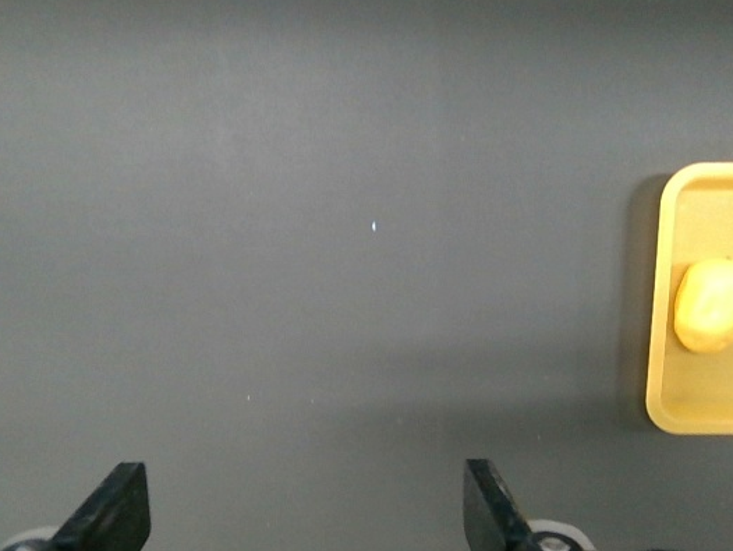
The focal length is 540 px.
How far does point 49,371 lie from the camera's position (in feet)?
1.833

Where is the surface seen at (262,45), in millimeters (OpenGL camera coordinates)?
(-102, 224, -527)

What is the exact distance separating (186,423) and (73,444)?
0.129m

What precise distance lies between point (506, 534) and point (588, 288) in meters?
0.488

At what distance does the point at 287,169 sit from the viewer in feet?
1.773

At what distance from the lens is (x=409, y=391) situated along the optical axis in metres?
0.568

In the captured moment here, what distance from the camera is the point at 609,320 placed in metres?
0.563

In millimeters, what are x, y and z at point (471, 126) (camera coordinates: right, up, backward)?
(103, 146, -539)

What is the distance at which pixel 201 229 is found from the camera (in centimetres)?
54.5

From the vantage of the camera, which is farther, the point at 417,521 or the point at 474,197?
the point at 417,521

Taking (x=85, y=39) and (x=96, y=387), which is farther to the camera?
(x=96, y=387)

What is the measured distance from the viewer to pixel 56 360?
557mm

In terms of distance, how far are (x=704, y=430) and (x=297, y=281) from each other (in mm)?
436

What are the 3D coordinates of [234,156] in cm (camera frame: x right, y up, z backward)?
(-13.2, 11.8, -53.8)

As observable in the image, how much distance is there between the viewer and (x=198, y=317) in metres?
0.555

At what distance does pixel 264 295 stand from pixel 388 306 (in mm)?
128

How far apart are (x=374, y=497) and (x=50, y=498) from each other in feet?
1.181

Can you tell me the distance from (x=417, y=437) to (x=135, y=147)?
41.7 centimetres

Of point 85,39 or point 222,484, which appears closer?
point 85,39

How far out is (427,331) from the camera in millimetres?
561

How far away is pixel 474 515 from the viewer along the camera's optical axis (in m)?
0.139
